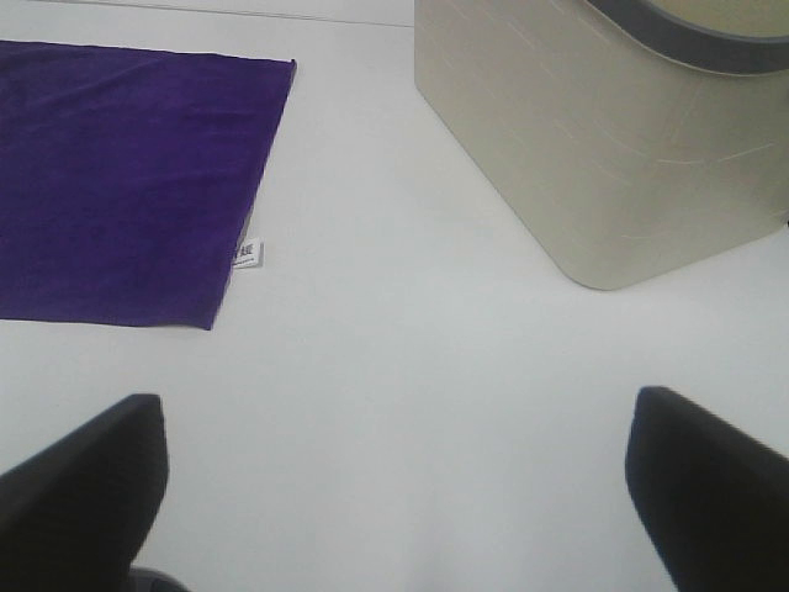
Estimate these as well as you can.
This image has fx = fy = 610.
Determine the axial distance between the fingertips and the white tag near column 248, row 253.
around 33.8 cm
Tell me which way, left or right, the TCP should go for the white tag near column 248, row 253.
left
